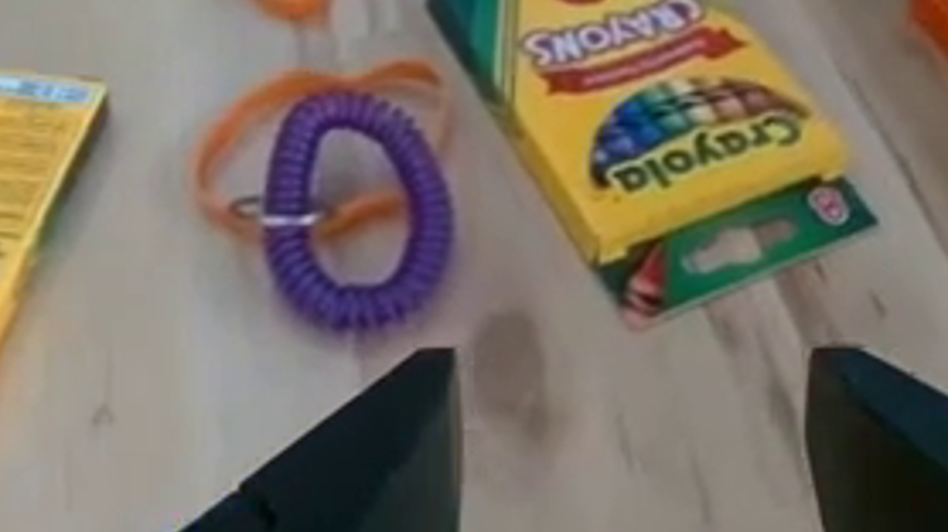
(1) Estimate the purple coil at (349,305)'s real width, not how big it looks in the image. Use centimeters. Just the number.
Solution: 4
